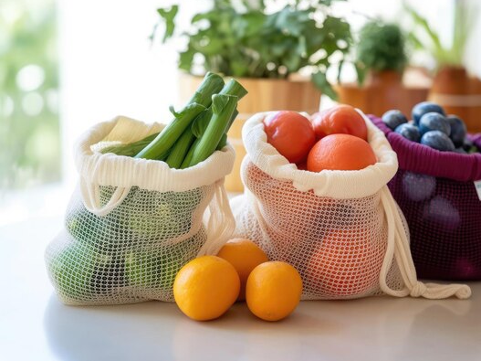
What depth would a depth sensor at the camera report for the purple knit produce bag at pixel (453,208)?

1.46 m

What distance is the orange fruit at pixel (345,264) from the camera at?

1.35 m

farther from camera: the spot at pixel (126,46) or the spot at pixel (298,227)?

The spot at pixel (126,46)

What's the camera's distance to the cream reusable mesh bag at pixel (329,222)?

1.35 m

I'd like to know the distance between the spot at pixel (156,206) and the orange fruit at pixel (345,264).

0.21 m

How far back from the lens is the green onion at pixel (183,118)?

1.34 m

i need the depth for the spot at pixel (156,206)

1.31 m

